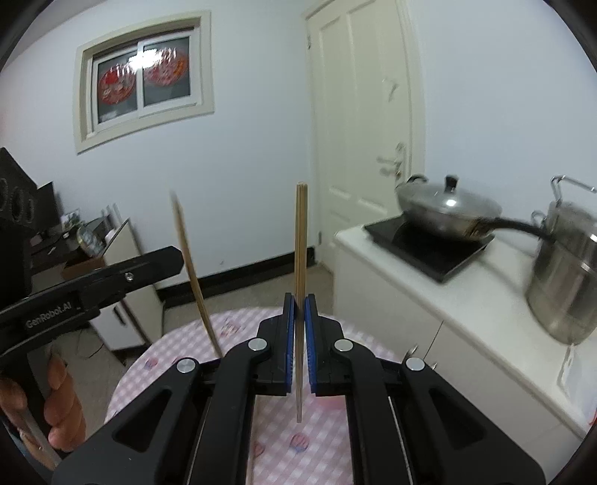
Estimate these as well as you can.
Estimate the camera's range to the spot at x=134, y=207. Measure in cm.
Approximately 127.2 cm.

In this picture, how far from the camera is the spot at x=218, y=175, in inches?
Approximately 57.5 in.

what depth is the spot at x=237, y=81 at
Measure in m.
Approximately 1.237 m.

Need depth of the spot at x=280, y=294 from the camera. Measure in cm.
Approximately 163.8 cm.

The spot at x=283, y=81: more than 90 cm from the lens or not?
Yes.

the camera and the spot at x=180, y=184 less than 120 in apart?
Yes.

